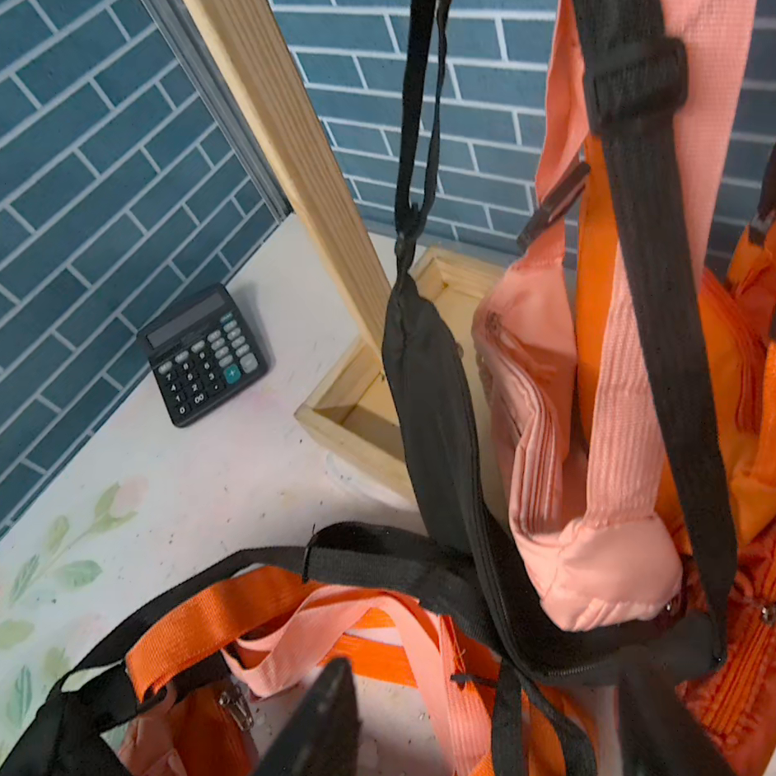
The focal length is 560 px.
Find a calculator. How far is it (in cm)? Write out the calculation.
Position in the image: (203, 352)
Opposite edges: (157, 379), (247, 324)
Span in the image = sqrt((247 - 157)^2 + (379 - 324)^2) = 105 px
True span: about 11.8 cm
Distance from the camera = focal length * true span / span in the image = 560 * 11.8 / 105 = 62.9 cm
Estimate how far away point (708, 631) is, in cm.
27.4
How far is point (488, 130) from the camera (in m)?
0.566
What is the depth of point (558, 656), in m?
0.306
